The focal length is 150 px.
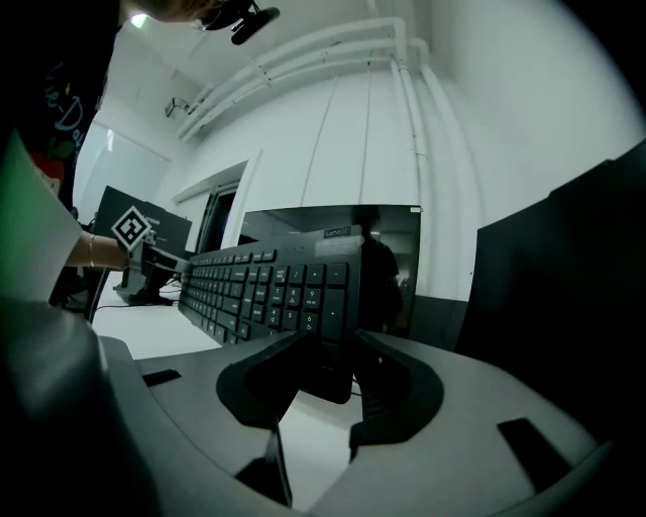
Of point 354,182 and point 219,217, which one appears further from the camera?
point 219,217

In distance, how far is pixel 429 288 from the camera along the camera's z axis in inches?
17.95

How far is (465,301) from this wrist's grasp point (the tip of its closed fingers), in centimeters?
44.8

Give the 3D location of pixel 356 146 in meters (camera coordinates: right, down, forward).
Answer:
(0.143, -0.579, 0.697)

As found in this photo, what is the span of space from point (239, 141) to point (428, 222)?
1.72 metres

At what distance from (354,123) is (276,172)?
0.56 metres

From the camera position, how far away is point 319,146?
780 mm

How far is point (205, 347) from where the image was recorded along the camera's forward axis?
0.33 meters

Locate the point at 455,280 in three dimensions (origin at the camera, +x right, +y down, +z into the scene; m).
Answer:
(0.422, 0.079, 0.423)

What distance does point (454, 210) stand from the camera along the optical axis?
0.47 m

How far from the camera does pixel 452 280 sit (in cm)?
43.2

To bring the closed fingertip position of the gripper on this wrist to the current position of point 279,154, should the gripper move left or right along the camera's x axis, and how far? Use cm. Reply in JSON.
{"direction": "left", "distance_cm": 33.2}

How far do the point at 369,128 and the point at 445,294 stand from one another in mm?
895

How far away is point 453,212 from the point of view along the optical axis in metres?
0.47

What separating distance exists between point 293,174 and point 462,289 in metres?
0.95

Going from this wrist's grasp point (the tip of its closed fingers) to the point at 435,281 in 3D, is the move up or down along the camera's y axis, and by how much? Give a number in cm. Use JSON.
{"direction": "down", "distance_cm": 3.0}

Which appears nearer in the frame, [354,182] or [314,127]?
[354,182]

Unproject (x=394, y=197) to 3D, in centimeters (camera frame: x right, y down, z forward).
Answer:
(27.2, -25.1, 59.4)

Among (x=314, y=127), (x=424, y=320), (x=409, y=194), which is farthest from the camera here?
(x=314, y=127)

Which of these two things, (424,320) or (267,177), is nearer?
(424,320)

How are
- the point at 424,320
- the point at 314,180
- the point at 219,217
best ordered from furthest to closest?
the point at 219,217 > the point at 314,180 > the point at 424,320

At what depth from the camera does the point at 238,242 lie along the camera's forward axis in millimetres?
550

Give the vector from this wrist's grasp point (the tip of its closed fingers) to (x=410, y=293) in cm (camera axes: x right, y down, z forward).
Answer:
(17.9, 2.5, 19.4)

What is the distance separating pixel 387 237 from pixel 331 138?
0.78 m

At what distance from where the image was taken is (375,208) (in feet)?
1.18

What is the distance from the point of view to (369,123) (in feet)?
2.29

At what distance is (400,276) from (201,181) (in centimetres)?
206.3
